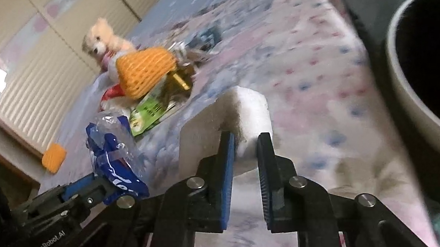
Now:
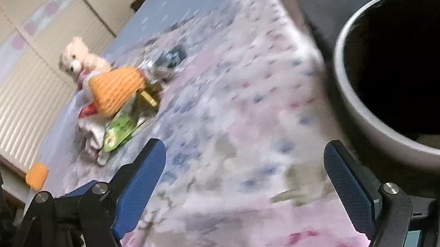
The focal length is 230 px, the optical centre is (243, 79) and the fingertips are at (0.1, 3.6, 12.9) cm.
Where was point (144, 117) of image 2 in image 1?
[174, 101]
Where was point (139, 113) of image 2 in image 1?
[169, 97]
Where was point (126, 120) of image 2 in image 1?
[154, 104]
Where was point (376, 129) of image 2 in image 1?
[435, 125]
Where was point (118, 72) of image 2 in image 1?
[148, 52]
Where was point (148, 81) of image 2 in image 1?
[181, 64]
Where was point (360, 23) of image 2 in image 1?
[408, 14]
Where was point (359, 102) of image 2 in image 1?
[415, 96]
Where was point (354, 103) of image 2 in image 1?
[411, 96]
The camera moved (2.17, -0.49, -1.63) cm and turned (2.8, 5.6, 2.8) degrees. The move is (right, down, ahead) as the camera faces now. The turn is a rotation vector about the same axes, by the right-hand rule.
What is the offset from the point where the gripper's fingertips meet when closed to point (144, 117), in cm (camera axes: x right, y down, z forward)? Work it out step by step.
Same point in image 1: (174, 101)
Lens distortion: small
Without the rotation = (174, 101) rotated by (-2.8, -5.6, -2.8) degrees = (150, 117)
Disparity in x = 150 − 144 = 6 px, too small to triangulate
Estimated depth ≈ 30.1 cm
Right of the camera ≈ -14.1 cm
Down from the camera ≈ 5.4 cm
From the fingertips = (right, down, depth) − fingertips = (-14.1, 5.4, 30.1) − (0.1, 3.6, 12.9) = (-14.2, 1.8, 17.2) cm
Would closing now pinch that exact spot? no
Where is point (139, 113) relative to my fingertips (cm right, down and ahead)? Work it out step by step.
Same point in image 1: (169, 97)
Lens distortion: too large to triangulate
Estimated depth ≈ 29.8 cm
Right of the camera ≈ -14.7 cm
Down from the camera ≈ 4.9 cm
From the fingertips = (right, down, depth) − fingertips = (-14.7, 4.9, 29.8) − (0.1, 3.6, 12.9) = (-14.8, 1.3, 16.9) cm
Would closing now pinch that exact spot? no
